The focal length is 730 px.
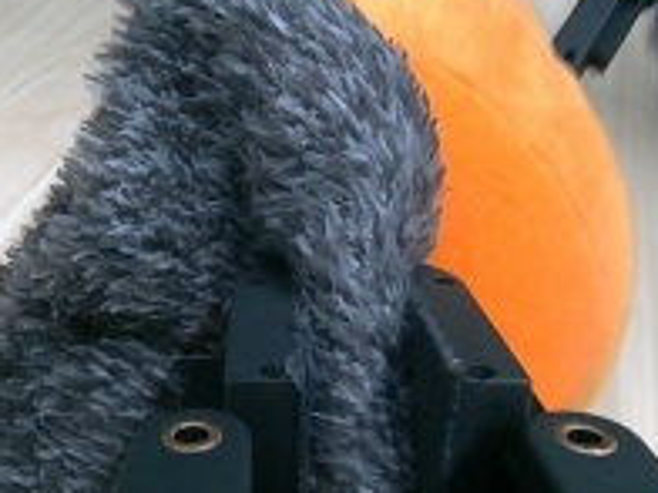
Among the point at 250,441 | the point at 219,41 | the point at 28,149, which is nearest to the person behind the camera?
the point at 250,441

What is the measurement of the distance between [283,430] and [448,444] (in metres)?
0.017

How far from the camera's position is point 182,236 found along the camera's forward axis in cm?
8.9

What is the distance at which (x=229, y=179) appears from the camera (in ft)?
0.293

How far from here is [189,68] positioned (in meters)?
0.087

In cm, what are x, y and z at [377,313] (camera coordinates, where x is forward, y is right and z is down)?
(8.6, 0.6, 0.8)

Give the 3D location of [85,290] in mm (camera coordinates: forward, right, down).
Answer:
(88, -30, 5)

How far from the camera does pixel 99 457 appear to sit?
0.086m

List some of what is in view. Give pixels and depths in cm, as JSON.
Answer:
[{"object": "orange plush", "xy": [525, 155], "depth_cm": 13.1}, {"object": "fur", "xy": [240, 189], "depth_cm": 8.9}]

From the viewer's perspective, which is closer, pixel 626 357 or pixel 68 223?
pixel 68 223

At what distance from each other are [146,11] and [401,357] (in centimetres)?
5.2

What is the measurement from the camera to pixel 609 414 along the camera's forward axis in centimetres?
22.7

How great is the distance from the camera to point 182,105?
0.089 m

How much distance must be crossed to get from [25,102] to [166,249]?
0.193 metres

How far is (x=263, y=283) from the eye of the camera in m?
0.088

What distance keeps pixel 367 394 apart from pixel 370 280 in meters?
0.013

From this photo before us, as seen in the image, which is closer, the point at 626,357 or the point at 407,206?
the point at 407,206

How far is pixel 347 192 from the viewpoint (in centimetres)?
8.5
